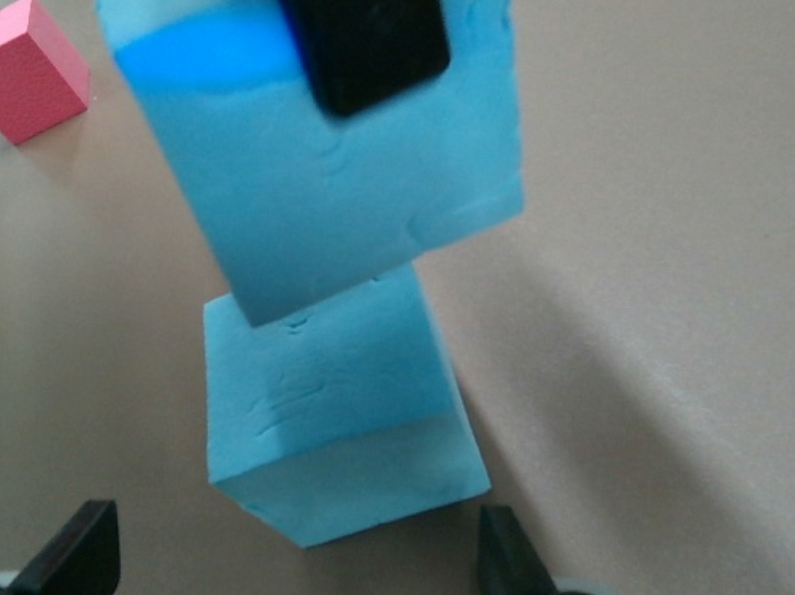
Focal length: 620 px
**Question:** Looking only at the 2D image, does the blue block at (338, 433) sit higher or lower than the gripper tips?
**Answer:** In the 2D image, the blue block at (338, 433) appears higher than the gripper tips.

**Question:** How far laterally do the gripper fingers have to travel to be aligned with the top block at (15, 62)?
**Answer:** Lining my fingers up with the top block at (15, 62) takes a sideways move of 7.8 in left.

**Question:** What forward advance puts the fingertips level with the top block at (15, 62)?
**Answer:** Counting only the direction the gripper points, the top block at (15, 62) is ahead of the jaw tips by 9.8 in.

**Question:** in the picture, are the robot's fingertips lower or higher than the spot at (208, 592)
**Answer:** In the picture, the robot's fingertips appear higher than the spot at (208, 592).

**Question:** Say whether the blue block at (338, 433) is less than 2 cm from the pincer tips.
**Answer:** Nope.

